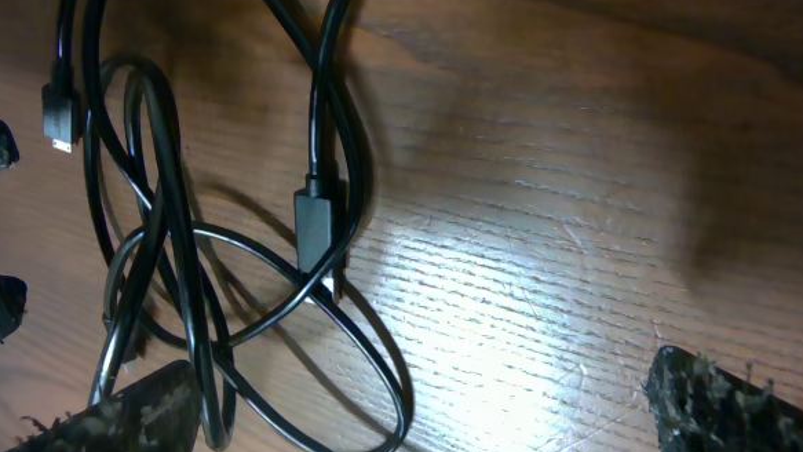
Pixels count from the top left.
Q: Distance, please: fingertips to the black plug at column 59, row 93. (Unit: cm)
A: 16.7 centimeters in a straight line.
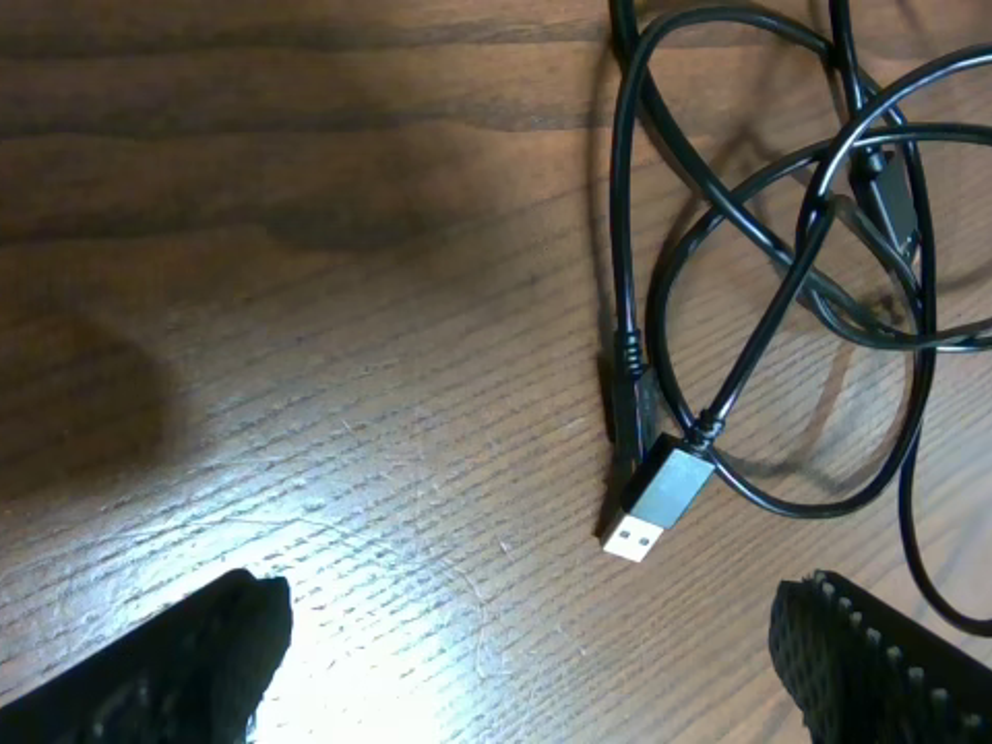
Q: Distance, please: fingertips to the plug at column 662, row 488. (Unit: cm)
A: 7.7 centimeters in a straight line.
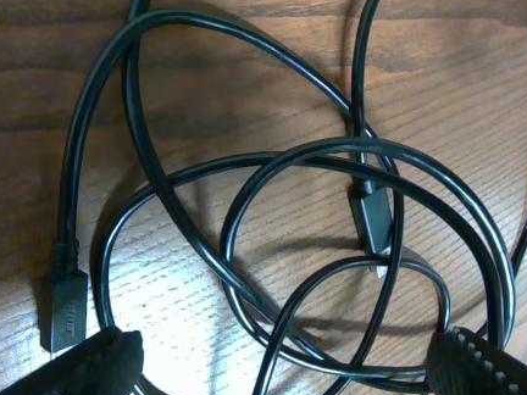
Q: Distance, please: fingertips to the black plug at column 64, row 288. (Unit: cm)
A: 6.3 centimeters in a straight line.
